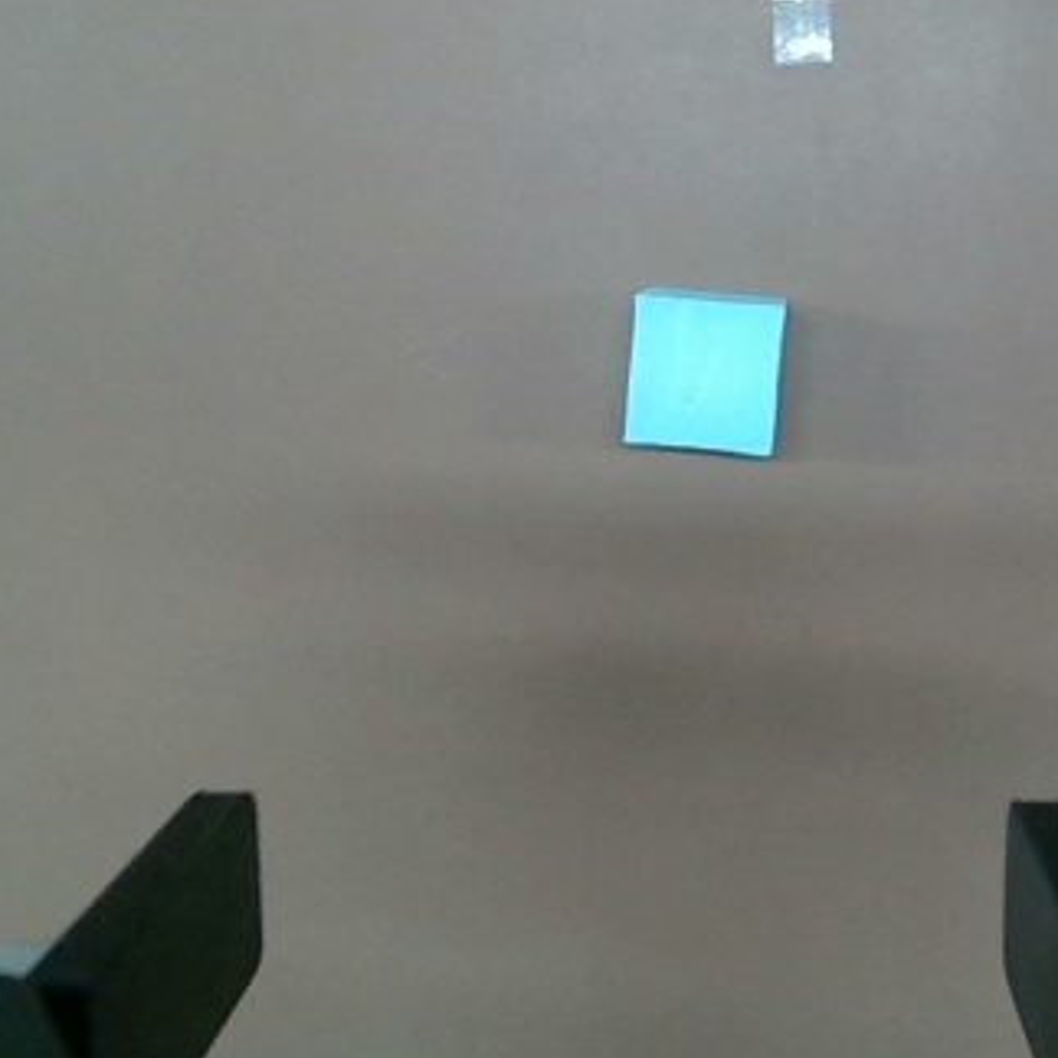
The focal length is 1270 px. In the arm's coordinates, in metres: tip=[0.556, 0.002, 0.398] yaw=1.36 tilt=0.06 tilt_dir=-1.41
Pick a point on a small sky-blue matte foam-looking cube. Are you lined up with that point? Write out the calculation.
Small sky-blue matte foam-looking cube: pixel (702, 365)
Going straight down, the gripper lands at: (745, 401)
Gap right in the image ≈ -0.017 m
Gap up in the image ≈ 0.014 m
Image right, in the arm's axes = (cos(yaw), sin(yaw)) = (cos(1.36), sin(1.36)) = (0.209, 0.978)
Image up, in the arm's axes = (-sin(yaw), cos(yaw)) = (-0.978, 0.209)
Move = gap right * image right + gap up * image up = -0.017 * (0.209, 0.978) + 0.014 * (-0.978, 0.209) = (-0.017, -0.014) m
Goal = tip + move = (0.556, 0.002) + (-0.017, -0.014) = (0.539, -0.012) m
Distance to move = sqrt((-0.017)^2 + (-0.014)^2) = 0.022 m
Lined up (within 0.02 m)? 0.022 >= 0.02, so no
